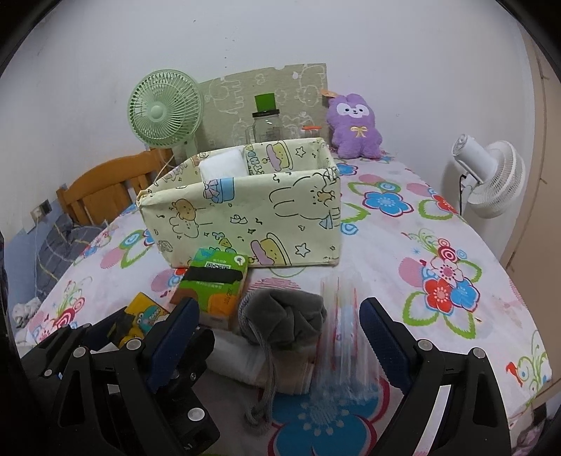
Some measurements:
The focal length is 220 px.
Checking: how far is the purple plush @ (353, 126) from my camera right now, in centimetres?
47
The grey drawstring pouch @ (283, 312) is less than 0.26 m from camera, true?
yes
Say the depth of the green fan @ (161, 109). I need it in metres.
0.38
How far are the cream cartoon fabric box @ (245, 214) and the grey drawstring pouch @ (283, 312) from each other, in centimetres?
9
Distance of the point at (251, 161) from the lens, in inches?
12
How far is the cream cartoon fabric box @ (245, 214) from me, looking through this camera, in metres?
0.18
